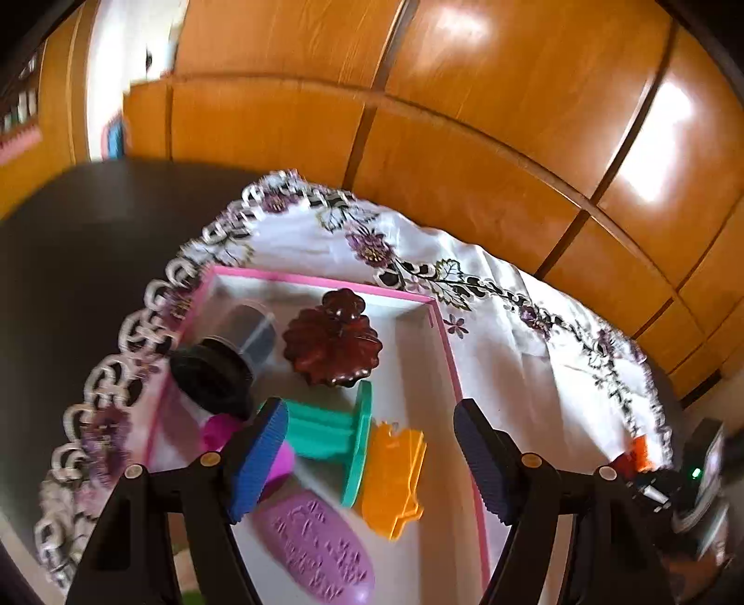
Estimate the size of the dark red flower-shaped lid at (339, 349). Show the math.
Real size ≈ 5.9 cm
Opposite edges: (309, 307), (360, 379)
Apparent size = √((360 − 309)² + (379 − 307)²) = 88 px
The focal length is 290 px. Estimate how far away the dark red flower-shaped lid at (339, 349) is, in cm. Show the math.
Depth = focal length × real size / apparent size = 290 × 5.9 / 88 = 19.4 cm
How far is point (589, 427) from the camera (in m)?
0.252
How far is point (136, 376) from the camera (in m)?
0.155
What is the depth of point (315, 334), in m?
0.178
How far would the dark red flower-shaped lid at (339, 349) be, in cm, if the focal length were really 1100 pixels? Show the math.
Depth = focal length × real size / apparent size = 1100 × 5.9 / 88 = 73.8 cm
